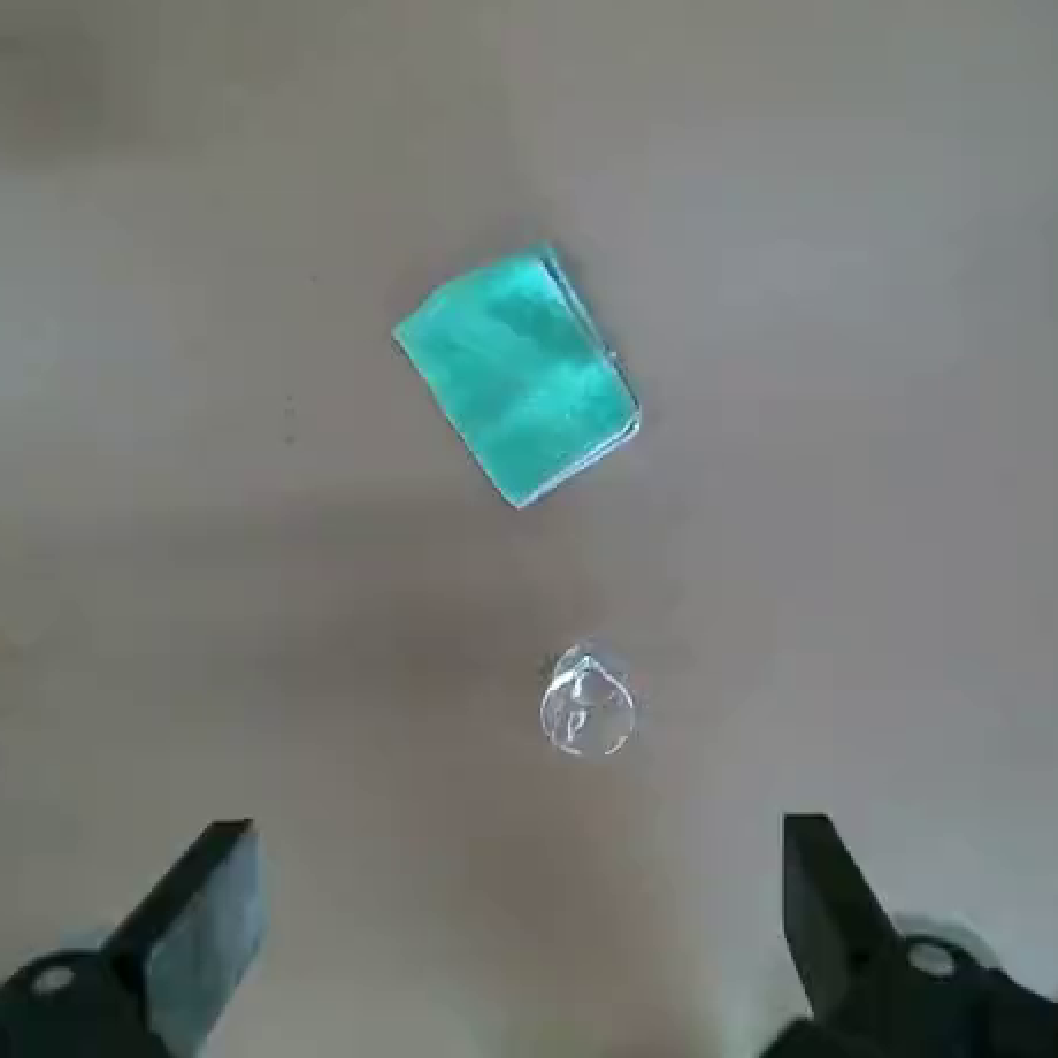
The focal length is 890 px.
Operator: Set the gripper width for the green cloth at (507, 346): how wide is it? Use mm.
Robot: Something like 113 millimetres.
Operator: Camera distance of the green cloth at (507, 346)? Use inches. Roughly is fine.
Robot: Depth: 23 inches.
